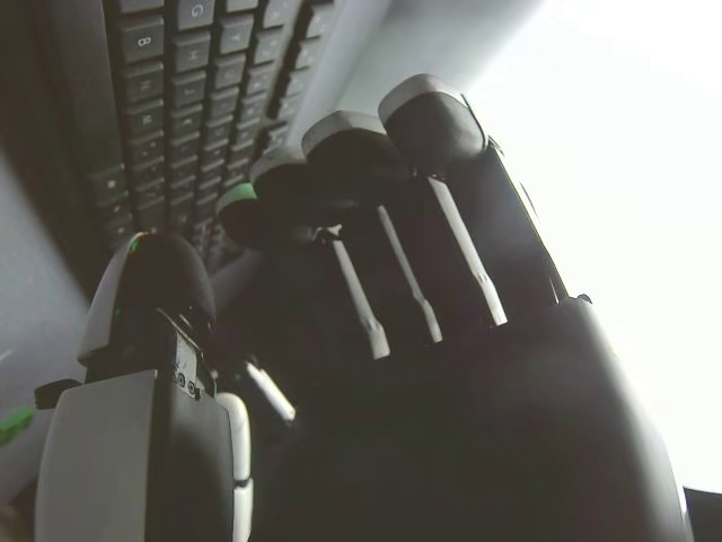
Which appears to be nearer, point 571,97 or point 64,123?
point 64,123

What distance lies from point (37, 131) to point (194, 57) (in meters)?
0.063

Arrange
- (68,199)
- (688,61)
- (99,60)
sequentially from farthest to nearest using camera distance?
(688,61), (68,199), (99,60)

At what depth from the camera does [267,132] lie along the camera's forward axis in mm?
238

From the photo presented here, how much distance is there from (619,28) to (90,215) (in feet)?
1.269

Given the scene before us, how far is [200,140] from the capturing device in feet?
0.643

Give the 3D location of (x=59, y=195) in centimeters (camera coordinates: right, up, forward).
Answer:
(-15.1, 4.3, 16.9)

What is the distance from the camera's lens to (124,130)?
0.153 metres

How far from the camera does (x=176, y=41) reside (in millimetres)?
134

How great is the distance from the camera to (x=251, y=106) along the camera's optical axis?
7.83 inches

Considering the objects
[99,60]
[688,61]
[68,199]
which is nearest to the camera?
[99,60]

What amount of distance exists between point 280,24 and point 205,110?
53 mm

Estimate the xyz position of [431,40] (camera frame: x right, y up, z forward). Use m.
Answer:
(0.041, 0.227, 0.339)

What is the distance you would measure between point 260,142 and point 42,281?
0.160 metres

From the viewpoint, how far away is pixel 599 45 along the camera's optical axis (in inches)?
11.77

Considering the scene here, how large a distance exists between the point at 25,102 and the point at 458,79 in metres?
0.330

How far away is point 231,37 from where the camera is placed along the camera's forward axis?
0.150 metres

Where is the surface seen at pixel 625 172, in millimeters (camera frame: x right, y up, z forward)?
(229, 111, 353)

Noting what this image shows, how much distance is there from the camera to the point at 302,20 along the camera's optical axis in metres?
0.174

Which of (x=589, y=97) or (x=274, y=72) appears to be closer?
(x=274, y=72)

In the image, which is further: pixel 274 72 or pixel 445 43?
pixel 445 43

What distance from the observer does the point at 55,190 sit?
0.166 meters

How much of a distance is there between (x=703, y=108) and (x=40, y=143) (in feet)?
1.424
